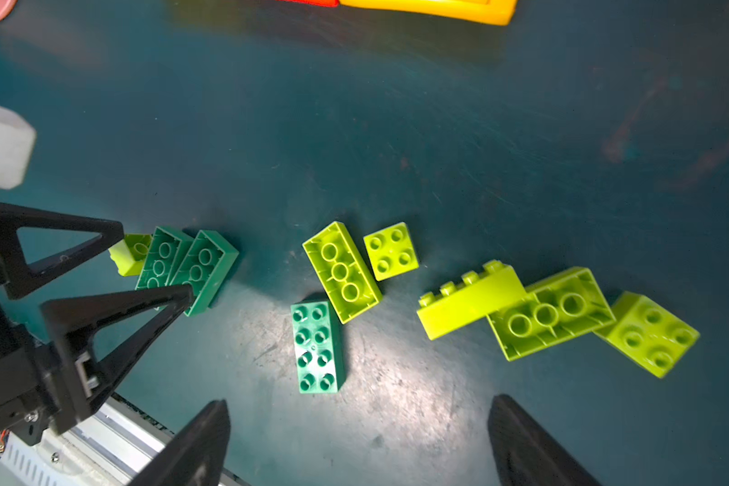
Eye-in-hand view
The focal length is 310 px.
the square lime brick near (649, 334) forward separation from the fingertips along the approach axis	8.0 cm
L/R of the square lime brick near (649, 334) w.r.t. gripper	Right
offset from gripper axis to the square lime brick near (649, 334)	Right: 17.3 cm and down: 3.2 cm
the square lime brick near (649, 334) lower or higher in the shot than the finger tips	Higher
